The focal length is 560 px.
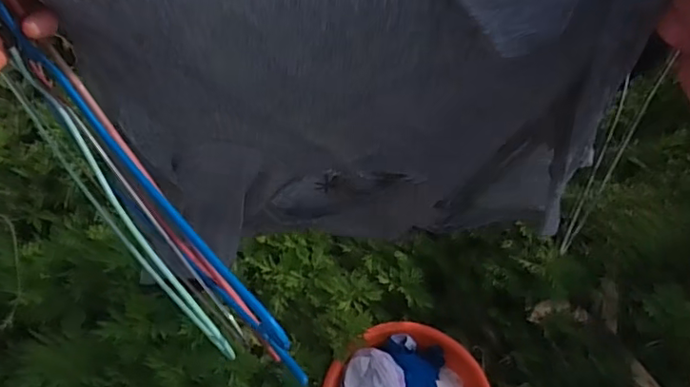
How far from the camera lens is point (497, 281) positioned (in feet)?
4.118

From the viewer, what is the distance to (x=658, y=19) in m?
0.337

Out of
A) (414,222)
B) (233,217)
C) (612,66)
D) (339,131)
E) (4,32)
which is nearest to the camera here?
(4,32)

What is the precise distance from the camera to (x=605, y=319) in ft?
4.326

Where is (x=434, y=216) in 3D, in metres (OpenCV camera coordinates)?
(0.086, 0.021, 0.562)

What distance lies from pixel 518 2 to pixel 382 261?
997 mm

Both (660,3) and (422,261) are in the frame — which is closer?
(660,3)

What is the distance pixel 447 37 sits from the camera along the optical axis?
357 mm

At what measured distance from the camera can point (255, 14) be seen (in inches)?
13.05

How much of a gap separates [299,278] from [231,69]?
0.833m

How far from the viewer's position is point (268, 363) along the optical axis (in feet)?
3.668

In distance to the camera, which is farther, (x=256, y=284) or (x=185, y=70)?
(x=256, y=284)

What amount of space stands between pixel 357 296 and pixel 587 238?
0.546m

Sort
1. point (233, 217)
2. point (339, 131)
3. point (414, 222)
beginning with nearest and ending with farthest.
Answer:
point (339, 131) → point (233, 217) → point (414, 222)

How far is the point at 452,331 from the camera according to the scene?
1.368 m

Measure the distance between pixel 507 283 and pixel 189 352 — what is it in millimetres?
679

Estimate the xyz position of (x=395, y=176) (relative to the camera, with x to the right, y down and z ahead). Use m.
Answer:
(0.042, -0.015, 0.485)

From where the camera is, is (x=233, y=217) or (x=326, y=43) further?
(x=233, y=217)

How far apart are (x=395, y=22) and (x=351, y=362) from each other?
0.991 meters

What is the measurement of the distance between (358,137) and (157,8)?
0.180m

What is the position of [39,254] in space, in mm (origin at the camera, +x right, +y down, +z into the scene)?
(-514, 101, 927)

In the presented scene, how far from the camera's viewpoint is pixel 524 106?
0.407m

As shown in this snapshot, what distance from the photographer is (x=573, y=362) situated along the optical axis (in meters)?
1.226
